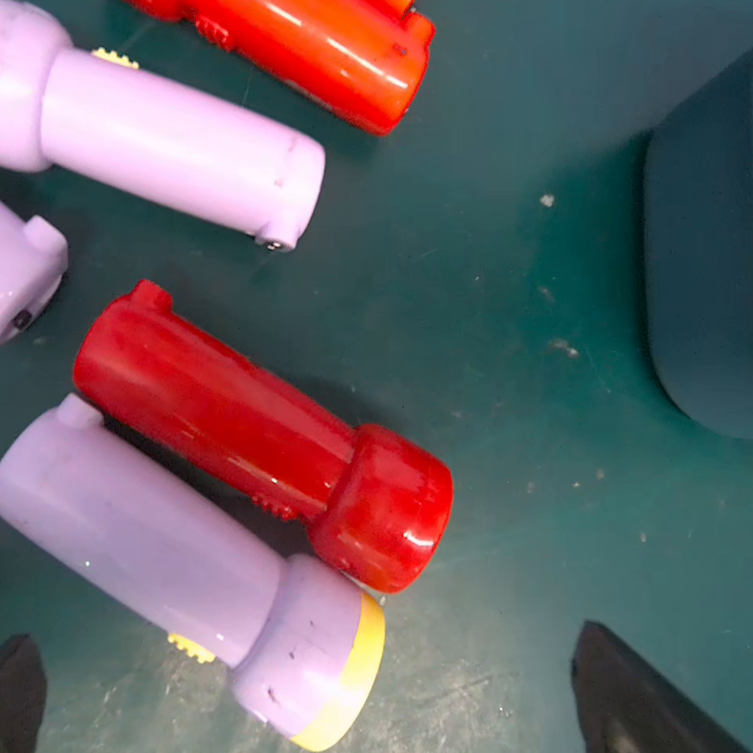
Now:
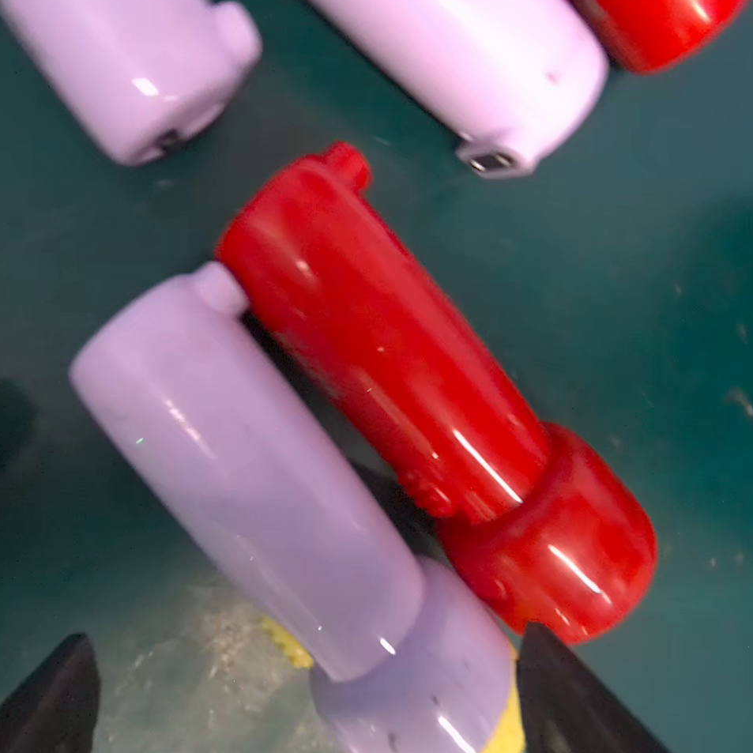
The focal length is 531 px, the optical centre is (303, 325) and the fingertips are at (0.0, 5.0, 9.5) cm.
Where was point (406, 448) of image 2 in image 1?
[245, 479]
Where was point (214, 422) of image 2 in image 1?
[87, 506]
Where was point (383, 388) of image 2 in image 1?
[210, 444]
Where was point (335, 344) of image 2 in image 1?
[167, 423]
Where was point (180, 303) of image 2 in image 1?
[46, 431]
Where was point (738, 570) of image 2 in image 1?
[602, 485]
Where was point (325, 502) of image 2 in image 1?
[185, 538]
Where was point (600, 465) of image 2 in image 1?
[406, 445]
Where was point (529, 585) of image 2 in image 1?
[361, 551]
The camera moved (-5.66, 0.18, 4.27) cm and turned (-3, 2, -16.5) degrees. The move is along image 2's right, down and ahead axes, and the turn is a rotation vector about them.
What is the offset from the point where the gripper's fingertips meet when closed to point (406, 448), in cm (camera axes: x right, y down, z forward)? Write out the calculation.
In image 1: (245, 479)
Lens distortion: small
Without the rotation = (245, 479) rotated by (3, -2, 16.5) degrees = (190, 425)
Shift in x = 190 − 406 = -216 px
Pixels from centre = 190 − 303 = -113 px
Depth = (focal length × move right − pixels from centre × move ahead) ÷ shift = (531 × (-5.66) − (-113) × 4.27) ÷ (-216) = (-3005.46 − (-482.51)) ÷ (-216) = -2522.95 ÷ (-216) = 11.7 cm
Right of the camera ≈ 2.3 cm
Down from the camera ≈ 2.5 cm
Offset = (right, down, depth) − fingertips = (2.3, 2.5, 11.7) − (0.0, 5.0, 9.5) = (2.3, -2.5, 2.2) cm
Is that point where the fingertips would close? no
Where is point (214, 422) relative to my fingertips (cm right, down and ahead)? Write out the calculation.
In image 1: (87, 506)
Lens distortion: small
Without the rotation = (87, 506) rotated by (3, -2, 16.5) degrees = (29, 407)
Shift in x = 29 − 214 = -185 px
Pixels from centre = 29 − 303 = -274 px
Depth = (focal length × move right − pixels from centre × move ahead) ÷ shift = (531 × (-5.66) − (-274) × 4.27) ÷ (-185) = (-3005.46 − (-1169.98)) ÷ (-185) = -1835.48 ÷ (-185) = 9.9 cm
Right of the camera = (x − centre x) × depth ÷ focal length = (214 − 303) × 9.9 ÷ 531 = -1.7 cm
Down from the camera = (y − centre y) × depth ÷ focal length = (422 − 325) × 9.9 ÷ 531 = 1.8 cm
Offset = (right, down, depth) − fingertips = (-1.7, 1.8, 9.9) − (0.0, 5.0, 9.5) = (-1.7, -3.2, 0.4) cm
Is that point where the fingertips would close? no
